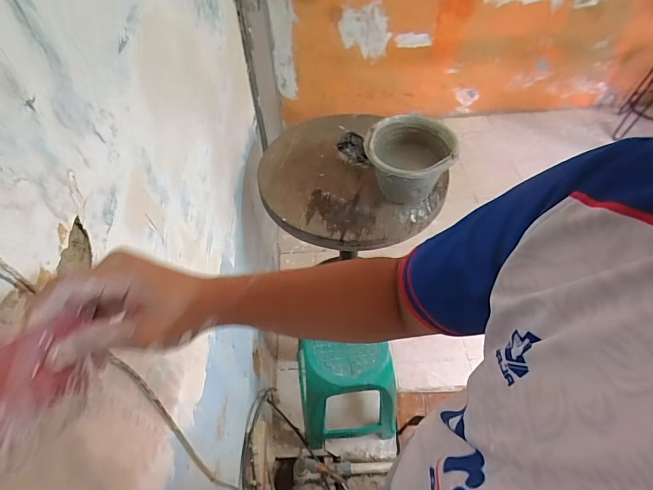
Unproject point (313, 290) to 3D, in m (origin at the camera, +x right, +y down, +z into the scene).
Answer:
(-0.014, 0.050, 0.425)

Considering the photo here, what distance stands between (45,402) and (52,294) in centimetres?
8.9

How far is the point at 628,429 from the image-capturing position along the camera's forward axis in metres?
0.19

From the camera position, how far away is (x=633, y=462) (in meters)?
0.18

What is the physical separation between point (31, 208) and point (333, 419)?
1489 mm

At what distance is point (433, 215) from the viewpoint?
3.713 feet

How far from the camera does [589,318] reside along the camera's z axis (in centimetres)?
22.0

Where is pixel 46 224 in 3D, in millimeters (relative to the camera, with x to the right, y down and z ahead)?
(-250, -18, 351)

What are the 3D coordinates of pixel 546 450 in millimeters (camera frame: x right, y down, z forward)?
(127, 118, 226)

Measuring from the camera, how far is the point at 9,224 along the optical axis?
0.31 meters

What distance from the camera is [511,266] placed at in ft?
0.91

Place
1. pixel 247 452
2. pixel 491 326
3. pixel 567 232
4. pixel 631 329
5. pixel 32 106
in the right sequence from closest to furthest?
1. pixel 631 329
2. pixel 567 232
3. pixel 491 326
4. pixel 32 106
5. pixel 247 452

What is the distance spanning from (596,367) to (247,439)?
1.01 meters

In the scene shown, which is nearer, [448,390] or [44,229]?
[44,229]

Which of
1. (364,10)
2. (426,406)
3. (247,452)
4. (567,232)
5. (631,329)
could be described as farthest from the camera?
(364,10)

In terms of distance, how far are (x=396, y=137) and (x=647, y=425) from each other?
3.451 feet

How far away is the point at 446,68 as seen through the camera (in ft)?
8.36

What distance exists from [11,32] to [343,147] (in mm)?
1087

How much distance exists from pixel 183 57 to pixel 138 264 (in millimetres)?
588

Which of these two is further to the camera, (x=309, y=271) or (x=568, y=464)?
(x=309, y=271)

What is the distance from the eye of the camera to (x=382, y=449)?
143.7 cm

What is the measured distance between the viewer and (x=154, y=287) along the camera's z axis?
0.31m

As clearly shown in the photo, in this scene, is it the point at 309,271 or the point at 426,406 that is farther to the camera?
the point at 426,406
